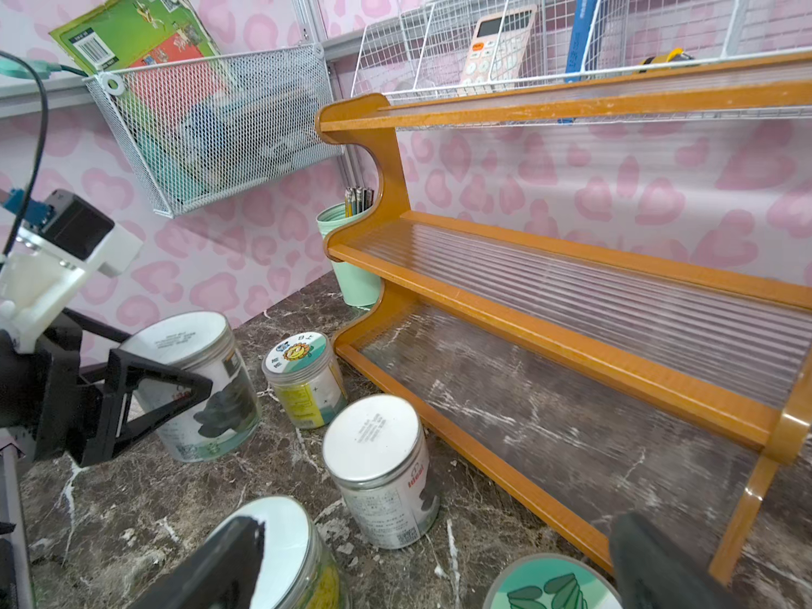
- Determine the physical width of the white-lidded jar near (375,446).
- 0.075 metres.
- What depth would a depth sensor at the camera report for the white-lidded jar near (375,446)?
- 0.300 metres.
